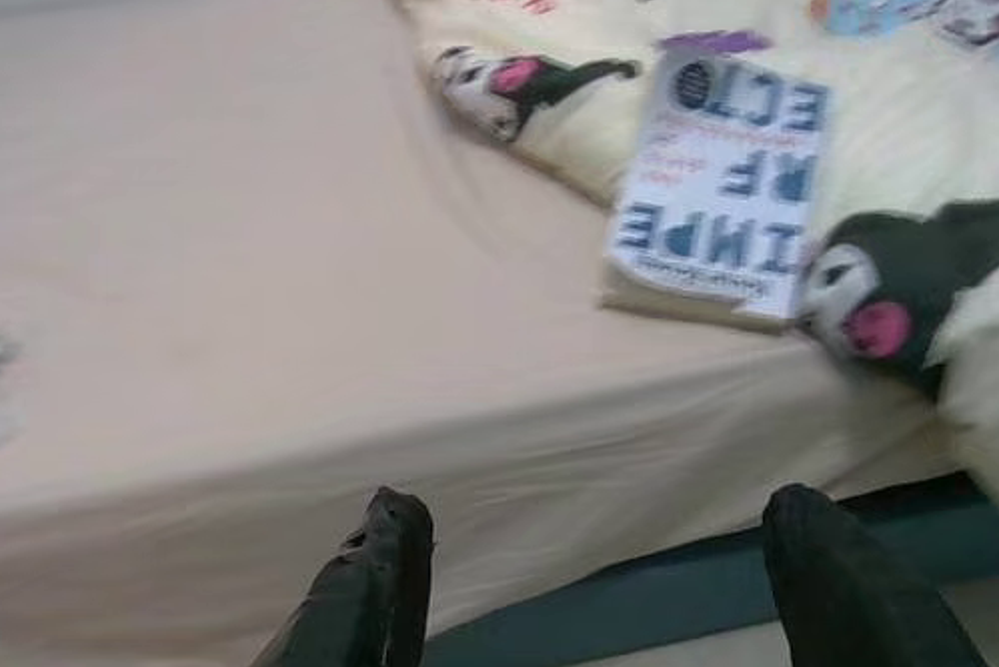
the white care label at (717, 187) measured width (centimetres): 13.3
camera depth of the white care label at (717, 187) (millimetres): 609
